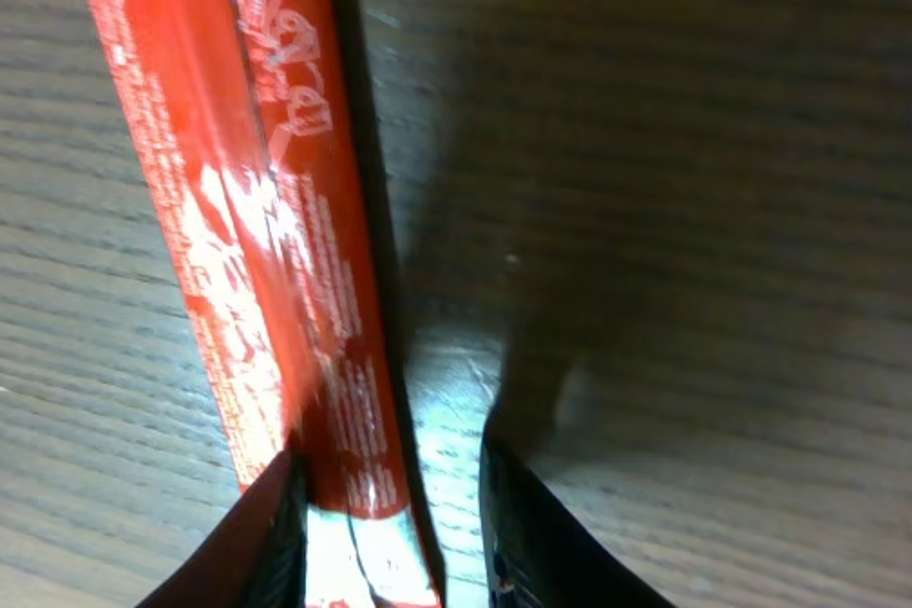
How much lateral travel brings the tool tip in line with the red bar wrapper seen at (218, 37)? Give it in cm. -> left 1.9
